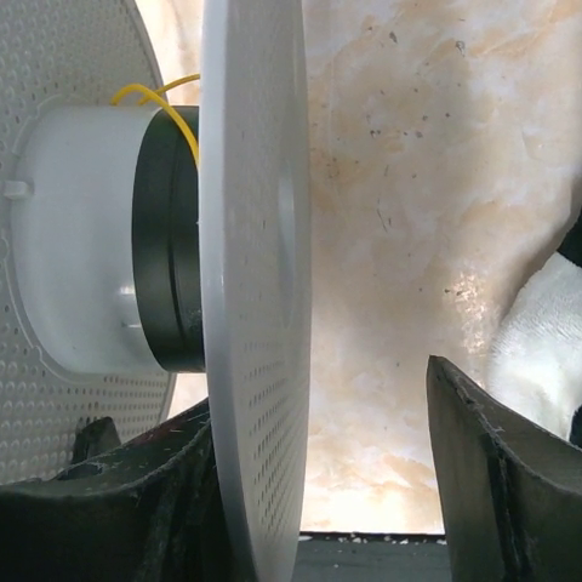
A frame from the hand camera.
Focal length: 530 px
To line up with the black-taped hub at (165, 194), the gripper must shift left.
The forward offset of the black-taped hub from the gripper's fingertips along the gripper's axis is 1.7 centimeters.
